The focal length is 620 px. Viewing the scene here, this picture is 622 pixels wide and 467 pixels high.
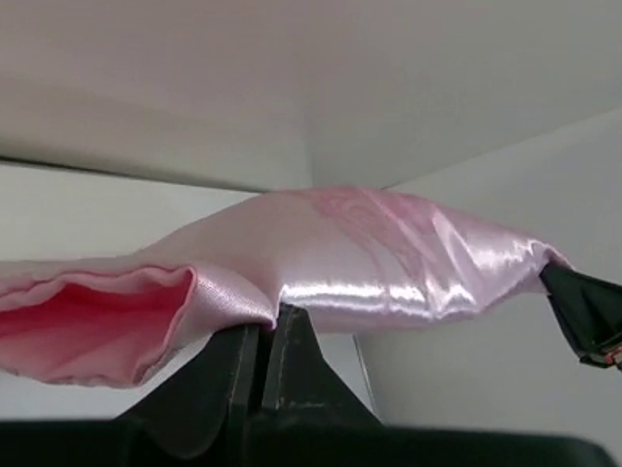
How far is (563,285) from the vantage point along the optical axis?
534mm

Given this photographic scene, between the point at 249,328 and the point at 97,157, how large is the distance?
569 mm

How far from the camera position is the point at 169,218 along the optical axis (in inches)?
30.16

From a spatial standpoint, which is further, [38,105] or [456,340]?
[456,340]

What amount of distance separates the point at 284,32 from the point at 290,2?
0.137 ft

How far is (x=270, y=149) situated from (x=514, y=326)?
0.503 m

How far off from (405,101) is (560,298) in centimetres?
27.2

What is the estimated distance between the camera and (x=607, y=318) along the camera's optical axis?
532 millimetres

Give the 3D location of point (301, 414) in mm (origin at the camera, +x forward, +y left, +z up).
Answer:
(81, 1, -24)

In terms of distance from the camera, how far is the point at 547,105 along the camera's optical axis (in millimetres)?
814

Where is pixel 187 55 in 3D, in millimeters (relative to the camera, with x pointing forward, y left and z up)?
(469, 95, 135)

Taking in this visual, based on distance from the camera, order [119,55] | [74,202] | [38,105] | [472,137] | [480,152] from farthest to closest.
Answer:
[480,152], [472,137], [74,202], [38,105], [119,55]

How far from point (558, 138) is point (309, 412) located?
96.1cm

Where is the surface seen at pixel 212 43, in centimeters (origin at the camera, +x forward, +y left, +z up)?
(45.8, 7.4, 14.1)

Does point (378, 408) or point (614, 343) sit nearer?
point (614, 343)

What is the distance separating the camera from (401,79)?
2.019 feet

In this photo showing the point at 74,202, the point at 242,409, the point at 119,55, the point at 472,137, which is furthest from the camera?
the point at 472,137

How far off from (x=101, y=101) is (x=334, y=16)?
0.207 meters

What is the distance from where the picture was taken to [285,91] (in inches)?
22.84

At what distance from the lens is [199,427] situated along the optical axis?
75 mm

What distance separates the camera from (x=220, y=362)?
0.103 m

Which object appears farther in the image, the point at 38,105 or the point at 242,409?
the point at 38,105

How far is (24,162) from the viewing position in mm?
609
